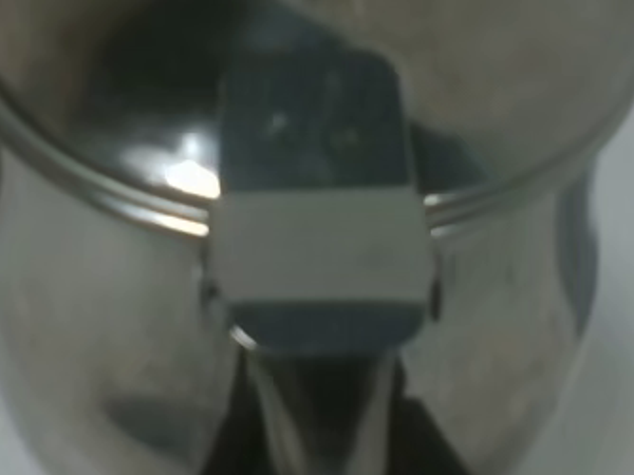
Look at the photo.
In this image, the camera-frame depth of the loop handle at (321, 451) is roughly 88 millimetres.
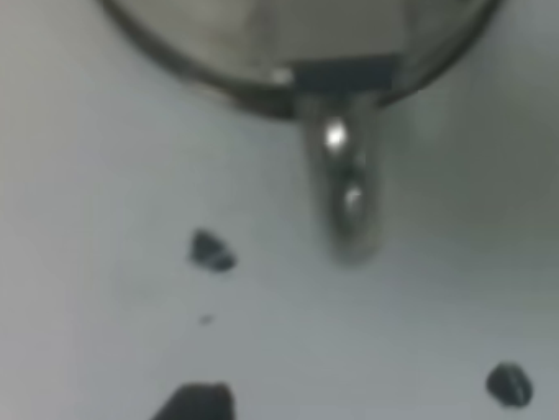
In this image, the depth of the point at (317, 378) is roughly 220 millimetres.
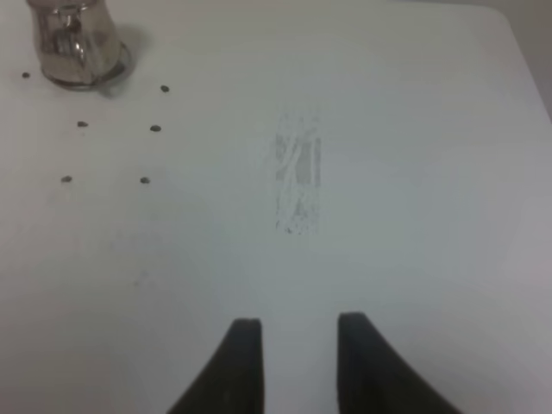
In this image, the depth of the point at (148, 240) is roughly 441 millimetres.
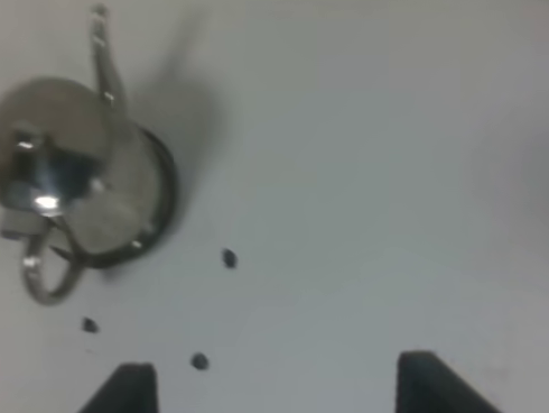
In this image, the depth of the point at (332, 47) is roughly 433 millimetres.
